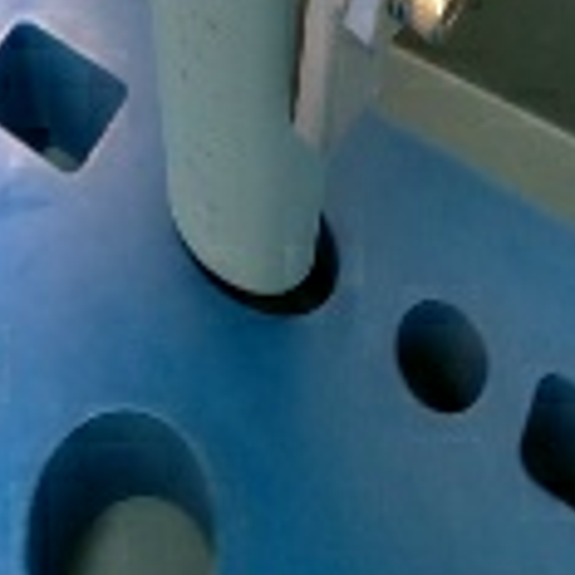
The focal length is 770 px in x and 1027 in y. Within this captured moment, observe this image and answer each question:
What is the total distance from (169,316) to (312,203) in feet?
0.151

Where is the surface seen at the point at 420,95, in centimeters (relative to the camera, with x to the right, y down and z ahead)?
(4.9, -5.4, 28.9)

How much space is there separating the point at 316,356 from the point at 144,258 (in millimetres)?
48

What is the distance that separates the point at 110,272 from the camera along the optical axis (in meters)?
0.195

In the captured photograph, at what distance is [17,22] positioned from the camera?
22.4 cm

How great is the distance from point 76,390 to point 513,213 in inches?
4.65

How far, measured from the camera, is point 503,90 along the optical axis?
0.945 feet

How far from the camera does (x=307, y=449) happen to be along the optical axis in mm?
182

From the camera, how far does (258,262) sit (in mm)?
174

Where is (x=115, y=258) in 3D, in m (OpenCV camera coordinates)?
(-0.045, -0.006, 0.197)

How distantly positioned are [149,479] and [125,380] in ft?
0.114

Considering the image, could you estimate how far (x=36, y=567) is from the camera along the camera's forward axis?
0.178m

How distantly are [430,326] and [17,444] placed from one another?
0.106 metres

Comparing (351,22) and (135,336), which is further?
(135,336)

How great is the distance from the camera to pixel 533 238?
8.19 inches

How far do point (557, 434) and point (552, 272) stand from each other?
31mm

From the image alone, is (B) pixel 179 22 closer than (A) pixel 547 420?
Yes

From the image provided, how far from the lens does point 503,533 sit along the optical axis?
0.180 m

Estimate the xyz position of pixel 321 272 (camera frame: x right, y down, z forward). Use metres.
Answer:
(0.009, -0.003, 0.214)

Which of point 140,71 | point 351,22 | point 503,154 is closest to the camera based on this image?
point 351,22

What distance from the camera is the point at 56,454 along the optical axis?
179 millimetres

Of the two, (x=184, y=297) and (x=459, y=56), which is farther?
(x=459, y=56)

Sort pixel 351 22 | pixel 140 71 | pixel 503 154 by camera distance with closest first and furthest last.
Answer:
pixel 351 22 → pixel 140 71 → pixel 503 154
